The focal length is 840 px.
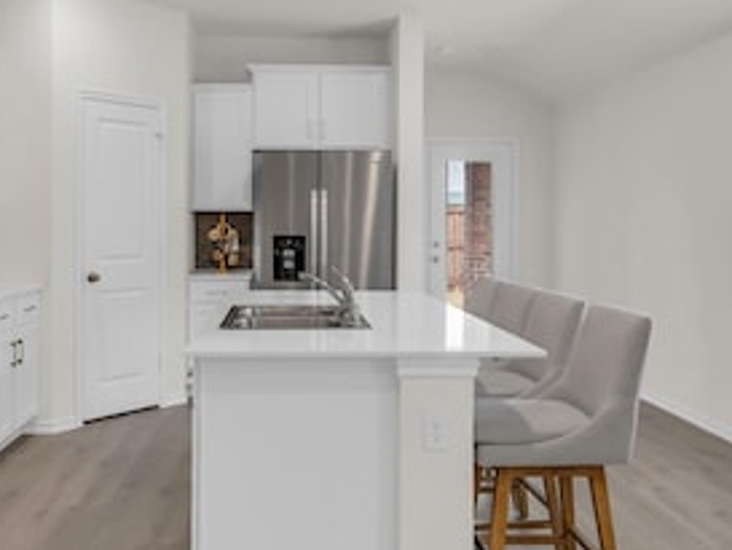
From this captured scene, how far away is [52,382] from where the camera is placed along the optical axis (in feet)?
15.9

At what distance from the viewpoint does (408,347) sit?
2.56m

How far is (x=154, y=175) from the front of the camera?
5343 millimetres

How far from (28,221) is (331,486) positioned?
2.99 metres

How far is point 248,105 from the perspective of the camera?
589cm

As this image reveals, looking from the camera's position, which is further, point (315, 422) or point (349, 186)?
point (349, 186)

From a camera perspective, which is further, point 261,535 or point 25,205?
point 25,205

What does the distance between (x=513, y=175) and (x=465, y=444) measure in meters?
5.32

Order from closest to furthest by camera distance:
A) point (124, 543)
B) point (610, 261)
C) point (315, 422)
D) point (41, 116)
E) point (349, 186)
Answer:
point (315, 422)
point (124, 543)
point (41, 116)
point (349, 186)
point (610, 261)

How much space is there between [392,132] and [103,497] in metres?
3.19

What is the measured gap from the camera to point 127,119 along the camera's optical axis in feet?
17.0

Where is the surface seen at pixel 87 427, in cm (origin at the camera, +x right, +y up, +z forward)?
(-167, -90, 495)

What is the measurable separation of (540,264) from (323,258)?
2.79m

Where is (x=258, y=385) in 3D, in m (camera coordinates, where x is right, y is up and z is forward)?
(-0.34, -0.33, 2.58)

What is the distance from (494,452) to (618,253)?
4.22m

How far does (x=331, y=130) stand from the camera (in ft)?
19.4

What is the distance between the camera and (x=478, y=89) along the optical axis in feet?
24.9

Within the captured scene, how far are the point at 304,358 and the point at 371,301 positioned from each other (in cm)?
147

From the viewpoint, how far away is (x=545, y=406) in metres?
2.91

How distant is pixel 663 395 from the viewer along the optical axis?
234 inches

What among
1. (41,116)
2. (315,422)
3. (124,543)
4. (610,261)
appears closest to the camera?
(315,422)

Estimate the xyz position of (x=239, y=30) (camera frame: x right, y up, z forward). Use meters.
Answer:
(-0.94, 1.82, 6.05)

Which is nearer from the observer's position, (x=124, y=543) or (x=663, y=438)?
(x=124, y=543)
